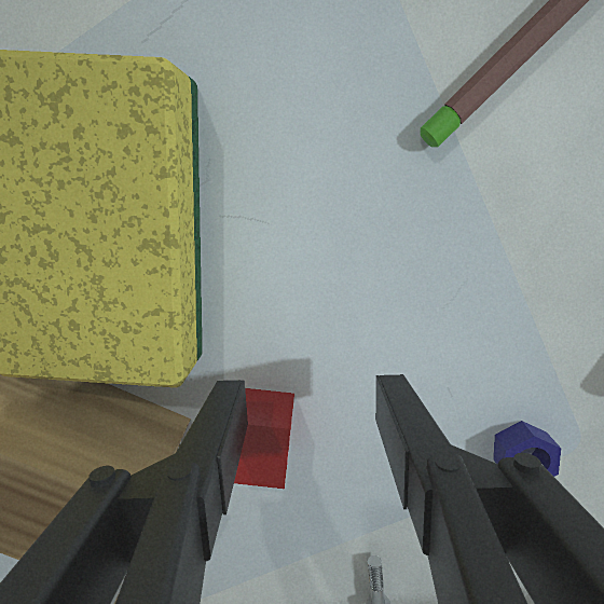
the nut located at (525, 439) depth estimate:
14.8cm
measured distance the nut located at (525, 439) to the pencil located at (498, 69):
12.1cm
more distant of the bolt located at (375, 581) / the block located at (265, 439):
the bolt
